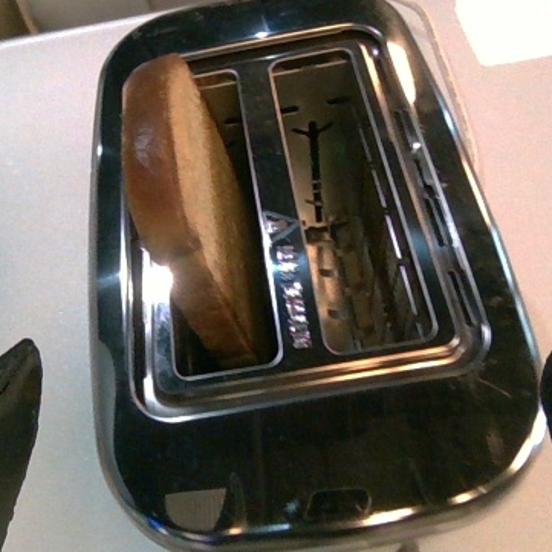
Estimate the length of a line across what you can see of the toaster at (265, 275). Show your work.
True size ≈ 15.0 cm
Edges: (93, 301), (500, 241)
Apparent size = √((500 − 93)² + (301 − 241)²) = 411 px
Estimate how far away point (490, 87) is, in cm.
51.0
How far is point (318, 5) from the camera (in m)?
0.293
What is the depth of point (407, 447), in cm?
18.3
